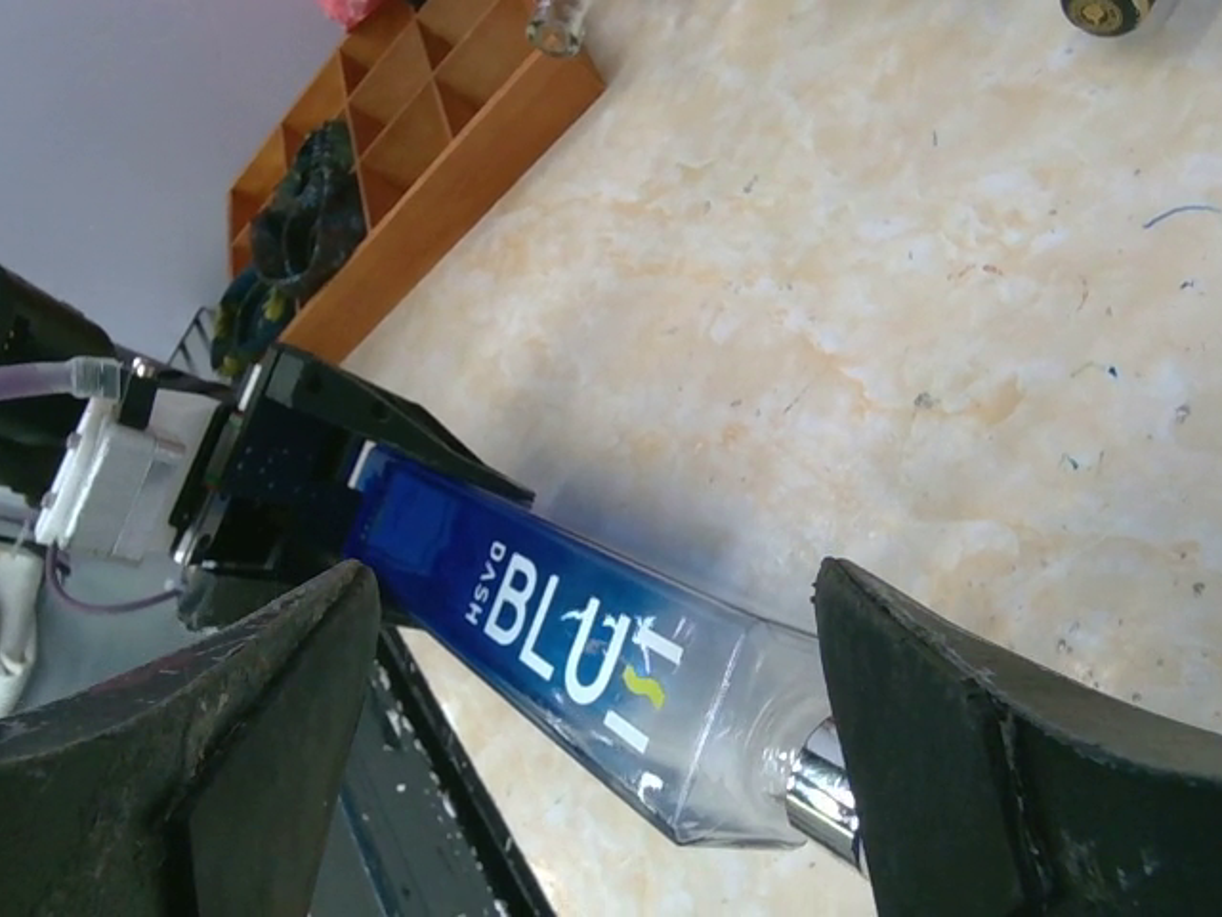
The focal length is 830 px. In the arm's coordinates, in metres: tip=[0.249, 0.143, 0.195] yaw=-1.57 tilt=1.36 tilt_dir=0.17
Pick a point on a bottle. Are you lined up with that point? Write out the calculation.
Bottle: at (671, 688)
Where the gripper would land if lowered vertically: (793, 654)
Gap right in the image ≈ -0.033 m
Gap up in the image ≈ -0.006 m
Image right, in the arm's axes = (cos(yaw), sin(yaw)) = (cos(-1.57), sin(-1.57)) = (0.001, -1.000)
Image up, in the arm's axes = (-sin(yaw), cos(yaw)) = (1.000, 0.001)
Move = gap right · image right + gap up · image up = -0.033 · (0.001, -1.000) + (-0.006) · (1.000, 0.001) = (-0.006, 0.033) m
Target = tip + move = (0.249, 0.143) + (-0.006, 0.033) = (0.243, 0.176) m
Distance to move = √((-0.006)² + 0.033²) = 0.034 m
Lined up (within 0.02 m)? 0.034 ≥ 0.02, so no
